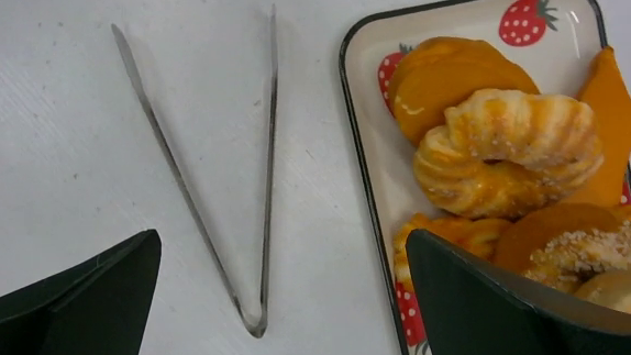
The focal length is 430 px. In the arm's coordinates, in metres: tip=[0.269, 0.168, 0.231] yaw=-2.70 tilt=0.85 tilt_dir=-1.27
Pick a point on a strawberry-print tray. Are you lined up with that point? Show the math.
Strawberry-print tray: at (455, 17)
Where the gripper would land if lowered vertically: (245, 183)
Offset right in the picture ~ 0.192 m
Offset up in the picture ~ 0.151 m
Picture right, in the arm's axes = (cos(yaw), sin(yaw)) = (cos(-2.70), sin(-2.70)) = (-0.904, -0.427)
Picture up, in the arm's axes = (-sin(yaw), cos(yaw)) = (0.427, -0.904)
Move = offset right * picture right + offset up * picture up = 0.192 * (-0.904, -0.427) + 0.151 * (0.427, -0.904) = (-0.109, -0.218) m
New position = tip + move = (0.269, 0.168) + (-0.109, -0.218) = (0.160, -0.050) m
Distance to move = sqrt((-0.109)**2 + (-0.218)**2) = 0.244 m
Lined up (within 0.02 m)? 0.244 >= 0.02, so no
